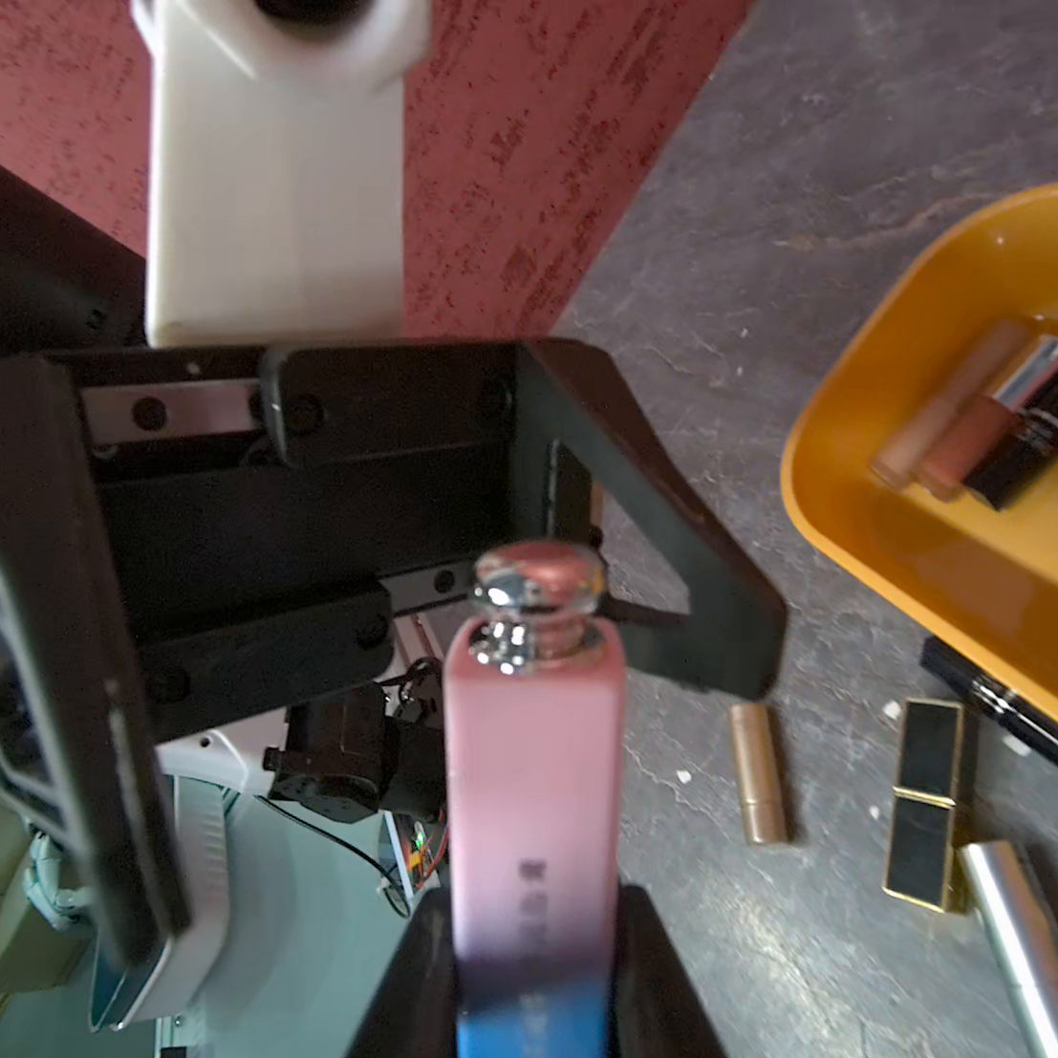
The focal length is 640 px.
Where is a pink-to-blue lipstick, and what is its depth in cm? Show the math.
Position in the image: (535, 754)
Edge pixels: (448, 844), (616, 844)
Size in the image = 616 − 448 = 168 px
Physical size ≈ 1.9 cm
Depth = focal length × physical size / size in the image = 640 × 1.9 / 168 = 7.2 cm
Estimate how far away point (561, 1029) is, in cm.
7.7
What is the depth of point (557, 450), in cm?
13.4
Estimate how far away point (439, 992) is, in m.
0.075
